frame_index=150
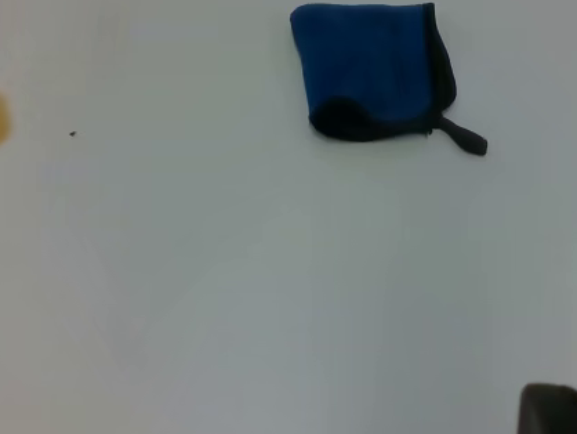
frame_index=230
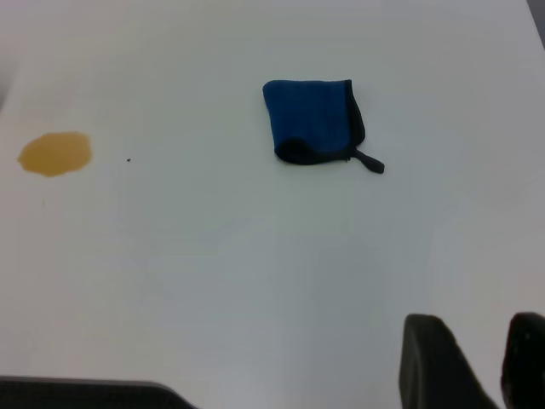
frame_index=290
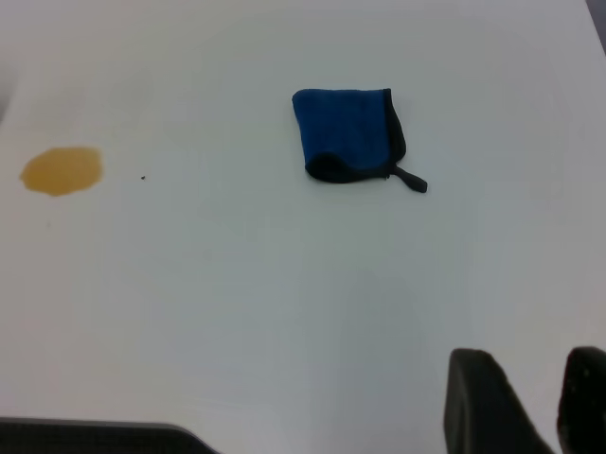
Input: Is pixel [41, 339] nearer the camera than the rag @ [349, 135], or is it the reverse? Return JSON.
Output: {"answer": "pixel [41, 339]"}
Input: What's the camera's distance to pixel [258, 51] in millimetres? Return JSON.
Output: {"answer_mm": 693}
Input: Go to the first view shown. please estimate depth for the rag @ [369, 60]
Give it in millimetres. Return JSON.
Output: {"answer_mm": 608}
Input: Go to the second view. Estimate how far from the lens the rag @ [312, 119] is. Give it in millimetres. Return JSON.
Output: {"answer_mm": 605}
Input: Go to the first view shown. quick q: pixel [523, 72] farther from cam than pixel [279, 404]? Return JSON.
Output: {"answer": true}
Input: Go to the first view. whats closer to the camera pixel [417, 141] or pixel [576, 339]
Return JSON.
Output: {"answer": "pixel [576, 339]"}
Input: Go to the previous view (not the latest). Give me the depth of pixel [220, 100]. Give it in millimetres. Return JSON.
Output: {"answer_mm": 643}
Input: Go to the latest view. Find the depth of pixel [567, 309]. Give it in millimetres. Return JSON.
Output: {"answer_mm": 517}
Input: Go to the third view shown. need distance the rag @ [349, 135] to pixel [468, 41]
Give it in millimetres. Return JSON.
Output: {"answer_mm": 224}
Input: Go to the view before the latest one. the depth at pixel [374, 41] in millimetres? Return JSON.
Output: {"answer_mm": 699}
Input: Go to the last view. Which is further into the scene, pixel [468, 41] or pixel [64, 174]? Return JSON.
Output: {"answer": "pixel [468, 41]"}
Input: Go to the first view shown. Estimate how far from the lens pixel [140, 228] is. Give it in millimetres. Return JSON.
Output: {"answer_mm": 554}
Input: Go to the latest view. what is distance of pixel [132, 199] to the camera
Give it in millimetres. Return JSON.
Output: {"answer_mm": 580}
